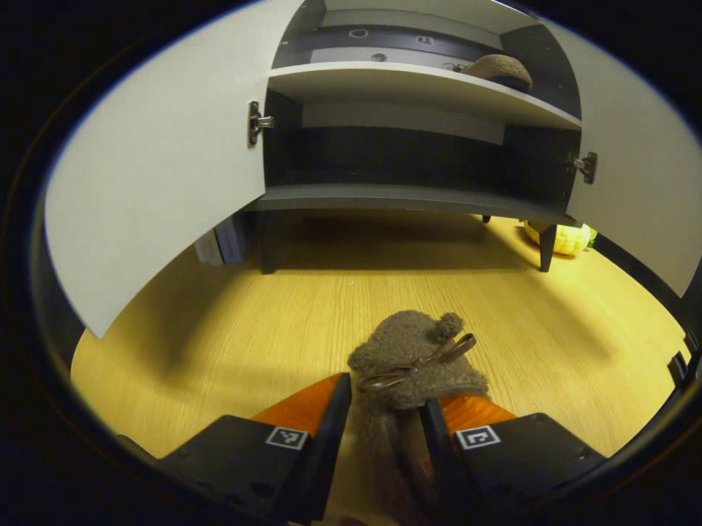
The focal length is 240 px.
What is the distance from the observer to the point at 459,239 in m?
0.433

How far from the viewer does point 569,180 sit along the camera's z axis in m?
0.225

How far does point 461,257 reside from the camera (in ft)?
1.211

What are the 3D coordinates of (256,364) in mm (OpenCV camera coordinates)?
(-98, 113, 199)

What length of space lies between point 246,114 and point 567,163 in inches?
17.96

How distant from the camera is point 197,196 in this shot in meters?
0.146

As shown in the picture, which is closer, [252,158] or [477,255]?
[252,158]

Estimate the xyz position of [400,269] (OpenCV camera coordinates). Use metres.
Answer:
(0.073, 0.011, 0.343)

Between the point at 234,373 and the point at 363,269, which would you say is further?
the point at 363,269

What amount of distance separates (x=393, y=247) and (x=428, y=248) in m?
0.065

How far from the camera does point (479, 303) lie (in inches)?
10.41

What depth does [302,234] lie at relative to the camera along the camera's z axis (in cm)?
46.3

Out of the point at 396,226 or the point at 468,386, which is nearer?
the point at 468,386

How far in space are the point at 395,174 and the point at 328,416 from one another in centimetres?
42.5

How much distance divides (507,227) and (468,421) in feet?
1.933

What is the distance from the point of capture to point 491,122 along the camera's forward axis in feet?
1.269

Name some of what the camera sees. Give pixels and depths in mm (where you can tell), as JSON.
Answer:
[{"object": "wooden floor", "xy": [244, 329], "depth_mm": 243}, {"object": "fuzzy brown shoe", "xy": [412, 358]}, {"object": "shoe cabinet", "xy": [412, 84]}]

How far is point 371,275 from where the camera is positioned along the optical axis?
13.12 inches
